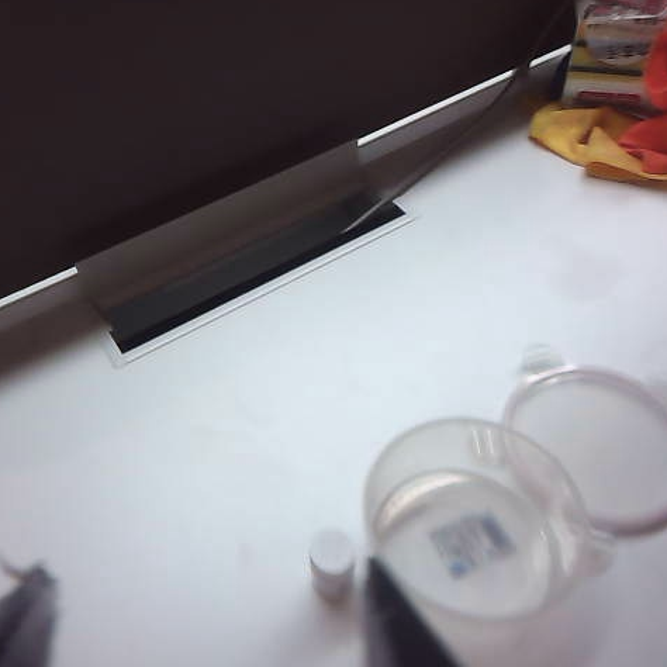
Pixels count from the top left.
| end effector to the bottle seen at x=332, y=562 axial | 25.0 cm |
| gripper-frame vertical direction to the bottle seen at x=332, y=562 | down |
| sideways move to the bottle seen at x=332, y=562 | right by 5.1 cm |
